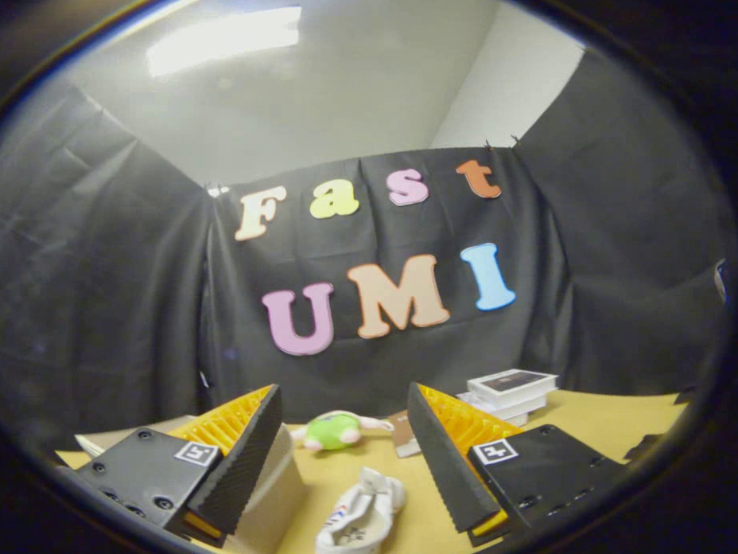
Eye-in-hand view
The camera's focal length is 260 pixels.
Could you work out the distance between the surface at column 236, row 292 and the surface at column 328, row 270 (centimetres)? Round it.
44 centimetres
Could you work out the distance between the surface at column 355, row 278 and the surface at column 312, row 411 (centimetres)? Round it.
68 centimetres
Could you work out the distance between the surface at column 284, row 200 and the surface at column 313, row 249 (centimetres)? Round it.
38 centimetres
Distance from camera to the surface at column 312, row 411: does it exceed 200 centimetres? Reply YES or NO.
NO
